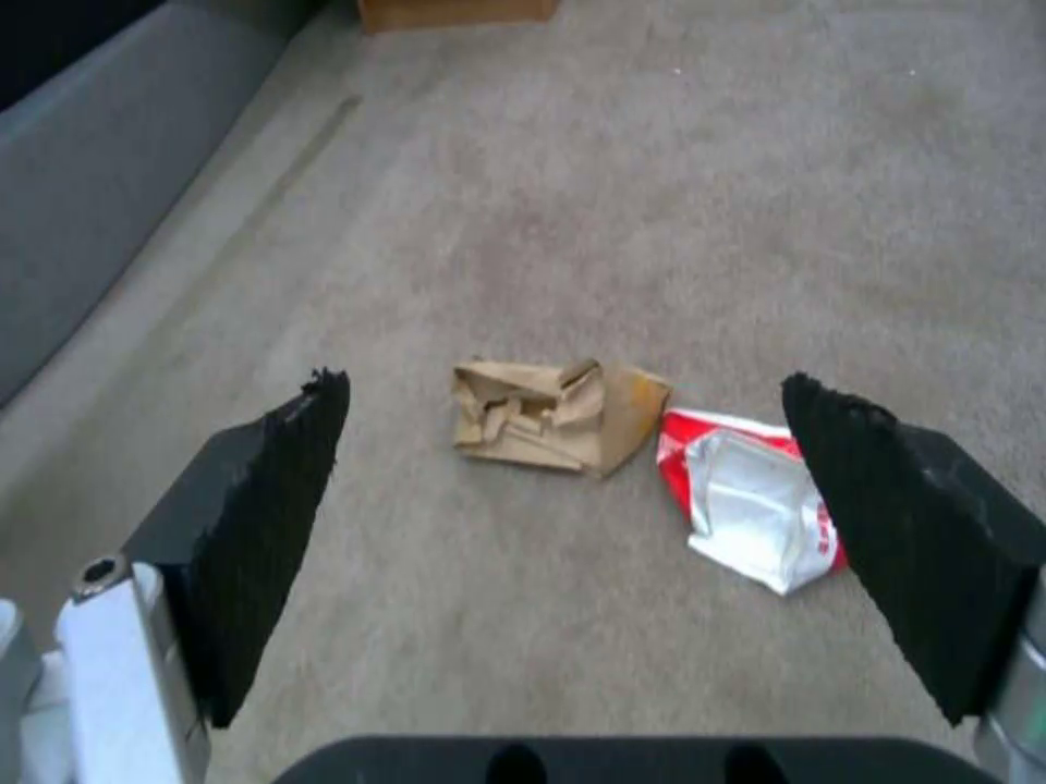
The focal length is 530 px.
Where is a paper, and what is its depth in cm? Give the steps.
Position in the image: (583, 415)
Edge pixels: (453, 395), (653, 427)
Span in the image = sqrt((653 - 453)^2 + (427 - 395)^2) = 203 px
Actual span: about 16.5 cm
Distance = focal length * actual span / span in the image = 530 * 16.5 / 203 = 43.1 cm
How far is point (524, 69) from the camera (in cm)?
85.0
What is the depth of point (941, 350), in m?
0.428
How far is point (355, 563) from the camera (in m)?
0.434
